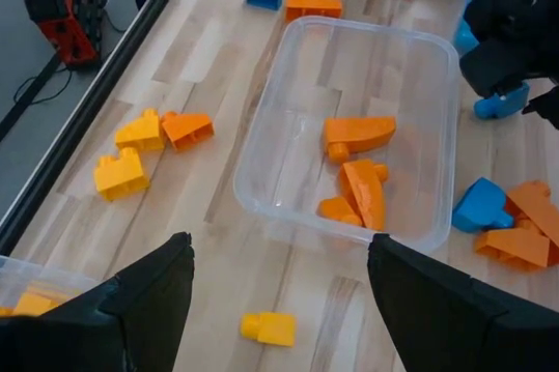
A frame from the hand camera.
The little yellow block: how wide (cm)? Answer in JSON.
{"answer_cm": 3.1}
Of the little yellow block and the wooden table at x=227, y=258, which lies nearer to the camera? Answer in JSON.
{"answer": "little yellow block"}
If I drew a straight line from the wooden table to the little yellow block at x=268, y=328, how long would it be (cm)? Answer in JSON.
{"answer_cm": 10.1}
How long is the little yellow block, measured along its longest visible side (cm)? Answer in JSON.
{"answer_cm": 6.0}
